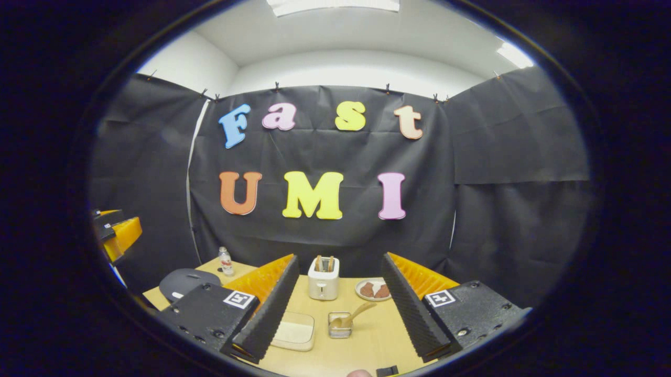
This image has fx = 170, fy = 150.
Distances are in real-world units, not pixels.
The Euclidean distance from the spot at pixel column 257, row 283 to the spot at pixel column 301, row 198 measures 913 millimeters.
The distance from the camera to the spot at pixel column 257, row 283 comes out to 86 millimeters.
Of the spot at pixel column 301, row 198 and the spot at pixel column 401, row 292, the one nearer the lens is the spot at pixel column 401, row 292.
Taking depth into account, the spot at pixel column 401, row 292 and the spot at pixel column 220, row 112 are 1518 millimeters apart.
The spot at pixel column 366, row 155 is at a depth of 1000 millimeters.
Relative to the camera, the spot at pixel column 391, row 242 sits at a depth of 929 millimeters.
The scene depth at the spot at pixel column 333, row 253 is 935 millimeters.
